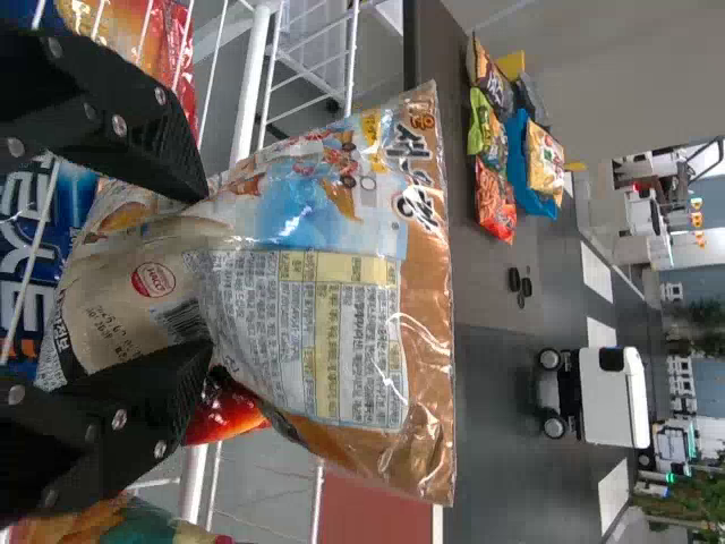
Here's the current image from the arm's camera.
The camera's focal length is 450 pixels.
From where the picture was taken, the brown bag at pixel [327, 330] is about 6 inches away.
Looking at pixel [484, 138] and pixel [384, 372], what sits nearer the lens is pixel [384, 372].
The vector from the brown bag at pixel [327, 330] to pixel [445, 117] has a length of 37 inches.
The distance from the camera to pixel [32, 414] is 4 inches.
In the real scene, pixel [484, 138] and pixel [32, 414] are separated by 42 inches, point to point.
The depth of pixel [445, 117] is 39 inches.
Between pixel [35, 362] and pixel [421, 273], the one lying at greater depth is pixel [35, 362].
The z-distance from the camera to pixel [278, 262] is 6 inches.
